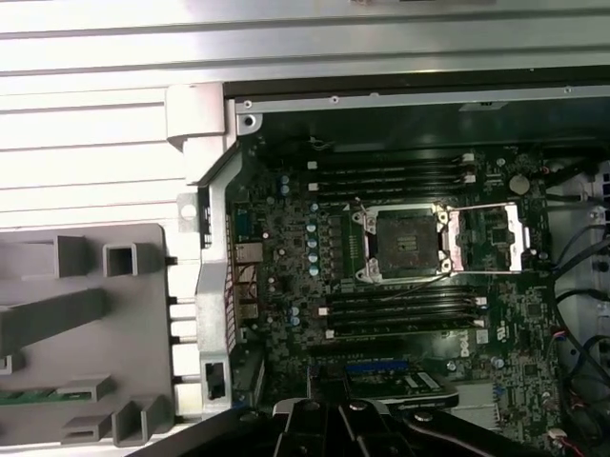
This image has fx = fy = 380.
Q: How far is the spot at pixel column 318, row 61 from me, looking through this camera, in cm? Return JSON.
A: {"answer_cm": 38.9}
Q: Estimate, in the real 3D scene, the distance from the spot at pixel column 318, row 61 to the spot at pixel column 355, row 278. [cm] Return JSON.
A: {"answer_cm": 22.5}
Q: How far is the spot at pixel column 308, row 191 to the spot at pixel column 578, row 15, in cm? Return JSON.
A: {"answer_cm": 34.8}
Q: Based on this photo, what's the distance between the spot at pixel column 296, row 330 and the spot at pixel column 536, row 261, in cm? Return JSON.
A: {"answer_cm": 24.3}
Q: How far is the spot at pixel column 308, row 191 from me, looking through this camera, in cm? Return JSON.
A: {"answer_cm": 35.5}
Q: Can you tell how far the spot at pixel column 296, row 330 is from the camera, in cm? Return JSON.
A: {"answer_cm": 35.9}
Q: What's the camera depth reading for the spot at pixel column 536, row 261, in cm? Return JSON.
A: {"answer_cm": 36.7}
